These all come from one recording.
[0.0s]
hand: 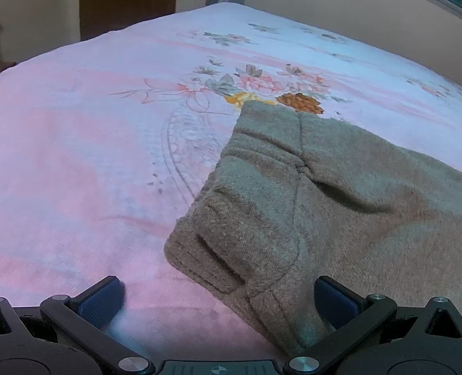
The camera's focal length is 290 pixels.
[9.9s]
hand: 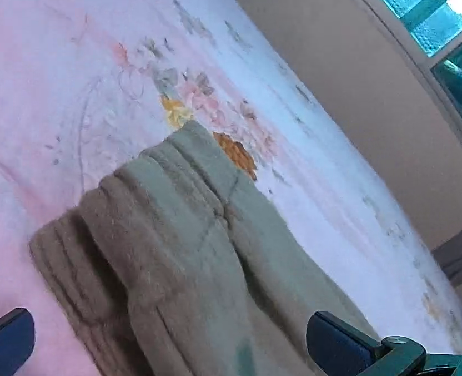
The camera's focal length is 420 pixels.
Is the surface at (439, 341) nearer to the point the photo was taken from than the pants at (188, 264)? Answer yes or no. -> No.
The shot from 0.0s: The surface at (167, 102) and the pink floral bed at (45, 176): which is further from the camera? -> Between the surface at (167, 102) and the pink floral bed at (45, 176), the greater distance from the camera belongs to the surface at (167, 102).
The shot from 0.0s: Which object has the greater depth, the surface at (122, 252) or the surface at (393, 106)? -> For the surface at (122, 252) versus the surface at (393, 106), the deeper object is the surface at (393, 106).
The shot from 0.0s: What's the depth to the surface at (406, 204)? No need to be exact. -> The depth of the surface at (406, 204) is 0.17 metres.
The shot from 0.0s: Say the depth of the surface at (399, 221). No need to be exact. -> The camera sees the surface at (399, 221) at a depth of 0.17 metres.
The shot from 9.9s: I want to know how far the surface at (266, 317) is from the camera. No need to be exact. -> In camera coordinates, the surface at (266, 317) has a depth of 0.19 metres.
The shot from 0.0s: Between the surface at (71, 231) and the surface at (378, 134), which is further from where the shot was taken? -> Between the surface at (378, 134) and the surface at (71, 231), the greater distance from the camera belongs to the surface at (378, 134).
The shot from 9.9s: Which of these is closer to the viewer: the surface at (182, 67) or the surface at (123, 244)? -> Of the surface at (182, 67) and the surface at (123, 244), the shallower in depth is the surface at (123, 244).
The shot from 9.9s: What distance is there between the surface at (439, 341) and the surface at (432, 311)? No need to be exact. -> A string stretched from the surface at (439, 341) to the surface at (432, 311) would measure 0.09 metres.
